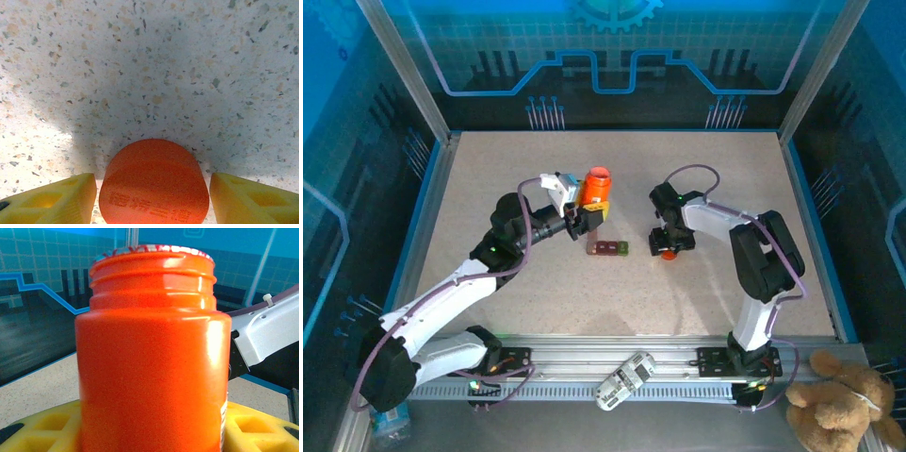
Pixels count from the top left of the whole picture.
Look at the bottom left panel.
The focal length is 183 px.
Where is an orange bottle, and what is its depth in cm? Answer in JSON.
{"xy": [149, 358], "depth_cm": 4.6}
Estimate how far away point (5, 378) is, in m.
0.527
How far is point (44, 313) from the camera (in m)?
0.569
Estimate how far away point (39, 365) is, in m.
0.609
